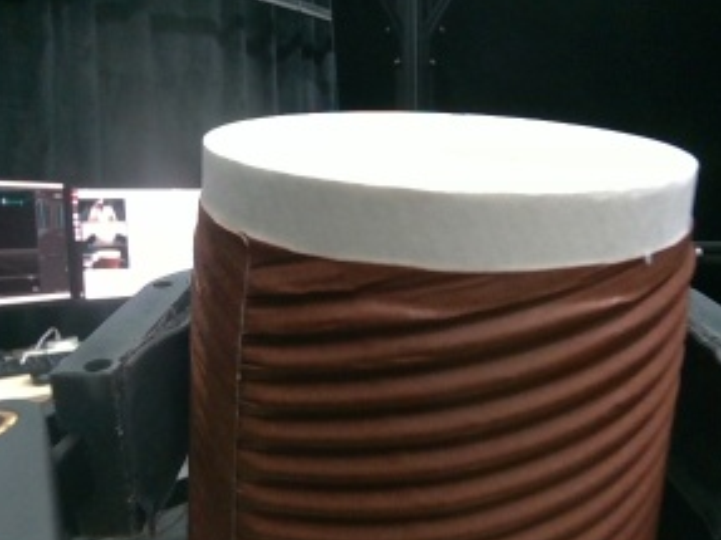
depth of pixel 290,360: 0.058m.
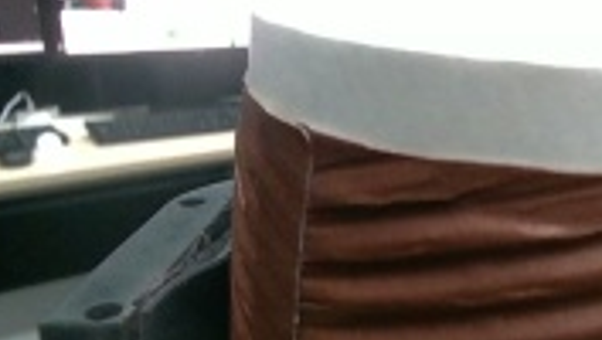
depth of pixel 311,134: 0.059m.
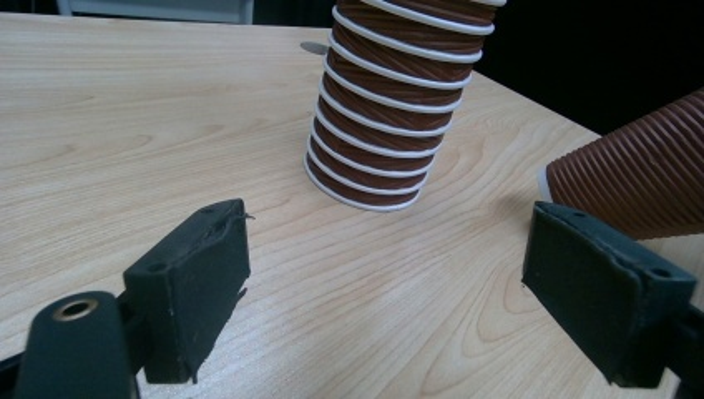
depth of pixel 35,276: 0.147m.
